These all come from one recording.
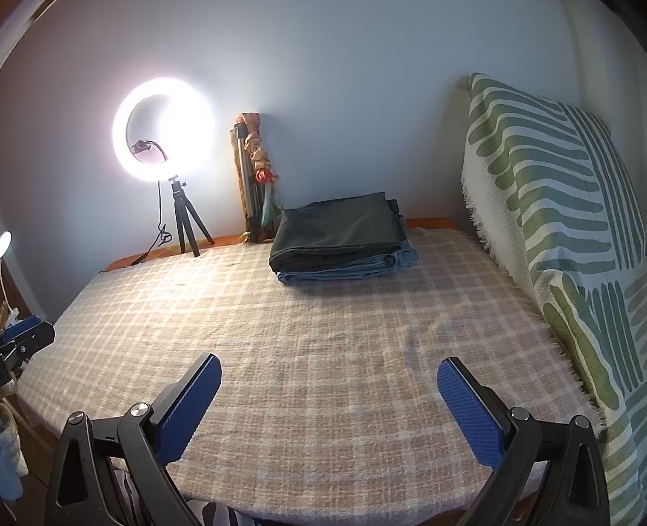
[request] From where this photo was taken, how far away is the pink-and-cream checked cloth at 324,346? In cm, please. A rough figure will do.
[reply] around 34 cm
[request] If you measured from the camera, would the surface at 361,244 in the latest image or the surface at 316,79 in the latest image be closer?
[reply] the surface at 361,244 in the latest image
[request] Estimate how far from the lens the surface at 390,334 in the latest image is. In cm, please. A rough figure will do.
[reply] around 34 cm
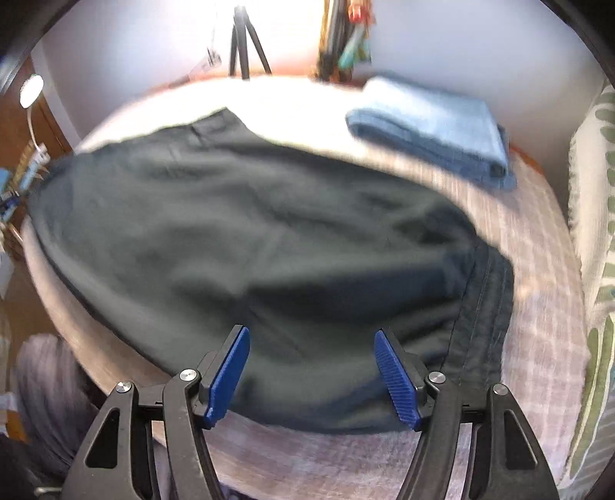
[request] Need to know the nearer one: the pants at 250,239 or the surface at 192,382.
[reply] the surface at 192,382
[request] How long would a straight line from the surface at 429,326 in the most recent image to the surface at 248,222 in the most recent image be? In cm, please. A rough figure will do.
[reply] around 15 cm
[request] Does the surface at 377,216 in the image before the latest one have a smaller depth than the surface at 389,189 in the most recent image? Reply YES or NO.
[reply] NO
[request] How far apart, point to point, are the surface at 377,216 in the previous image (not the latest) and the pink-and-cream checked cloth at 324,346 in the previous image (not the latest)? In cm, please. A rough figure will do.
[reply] around 25 cm
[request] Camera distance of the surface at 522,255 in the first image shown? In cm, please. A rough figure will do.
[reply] around 40 cm
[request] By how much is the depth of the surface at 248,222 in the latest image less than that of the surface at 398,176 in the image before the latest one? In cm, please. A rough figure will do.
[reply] 42 cm
